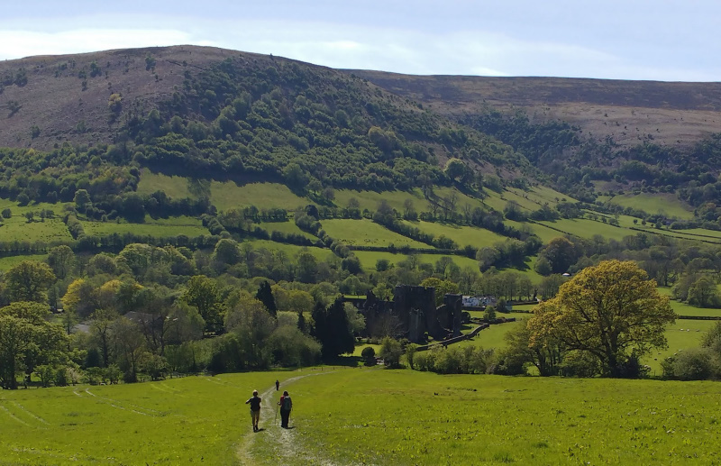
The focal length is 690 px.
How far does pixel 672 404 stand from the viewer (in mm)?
34219

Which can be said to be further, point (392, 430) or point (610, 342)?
point (610, 342)

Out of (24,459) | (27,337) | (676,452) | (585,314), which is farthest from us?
(27,337)

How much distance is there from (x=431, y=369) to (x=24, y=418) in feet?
153

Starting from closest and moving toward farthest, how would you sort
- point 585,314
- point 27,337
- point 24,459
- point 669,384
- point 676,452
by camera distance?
point 676,452, point 24,459, point 669,384, point 585,314, point 27,337

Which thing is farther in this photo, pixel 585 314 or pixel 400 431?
pixel 585 314

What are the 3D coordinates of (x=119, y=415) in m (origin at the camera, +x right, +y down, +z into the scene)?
(-16.25, 12.27, 46.19)

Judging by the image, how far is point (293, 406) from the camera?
46.5 meters

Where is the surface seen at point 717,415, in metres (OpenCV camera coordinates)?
(15.27, 7.78, 29.30)

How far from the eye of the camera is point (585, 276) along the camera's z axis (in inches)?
2467

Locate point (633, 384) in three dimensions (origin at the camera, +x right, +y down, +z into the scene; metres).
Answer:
(19.66, 10.92, 49.44)

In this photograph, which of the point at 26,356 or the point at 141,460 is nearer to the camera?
the point at 141,460

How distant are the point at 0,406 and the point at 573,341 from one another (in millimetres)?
47529

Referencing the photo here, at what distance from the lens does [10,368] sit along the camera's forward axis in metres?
68.8

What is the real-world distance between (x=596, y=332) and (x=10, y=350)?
188 ft

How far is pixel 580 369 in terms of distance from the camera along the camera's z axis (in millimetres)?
63938

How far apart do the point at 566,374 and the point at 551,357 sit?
162 inches

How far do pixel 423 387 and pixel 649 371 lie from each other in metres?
22.5

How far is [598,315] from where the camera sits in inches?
2421

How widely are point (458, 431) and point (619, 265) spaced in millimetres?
38219

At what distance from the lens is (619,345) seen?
62.5 meters

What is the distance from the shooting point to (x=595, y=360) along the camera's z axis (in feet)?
208

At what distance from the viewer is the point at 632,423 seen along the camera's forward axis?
28719 millimetres
